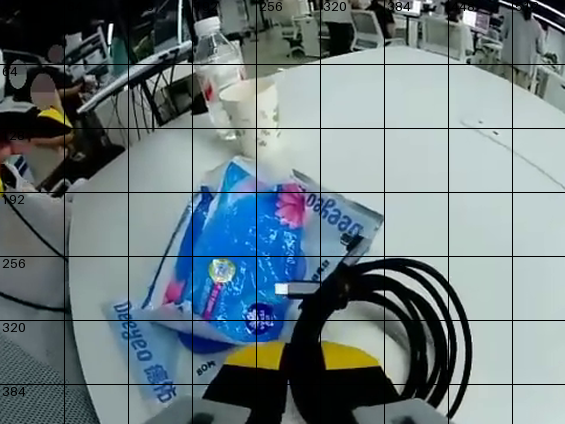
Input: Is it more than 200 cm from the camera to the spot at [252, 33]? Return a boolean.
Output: true
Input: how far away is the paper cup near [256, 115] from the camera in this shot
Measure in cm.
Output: around 24.9 cm
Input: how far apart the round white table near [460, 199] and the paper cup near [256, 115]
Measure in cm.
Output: around 22.7 cm
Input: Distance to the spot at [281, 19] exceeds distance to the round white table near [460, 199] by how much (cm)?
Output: around 331.0 cm
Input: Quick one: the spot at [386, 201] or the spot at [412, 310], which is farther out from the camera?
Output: the spot at [386, 201]
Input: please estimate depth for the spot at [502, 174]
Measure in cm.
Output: around 21.0 cm
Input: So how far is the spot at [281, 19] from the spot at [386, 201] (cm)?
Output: around 482.2 cm
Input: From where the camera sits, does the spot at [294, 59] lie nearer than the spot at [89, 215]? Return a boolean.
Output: false
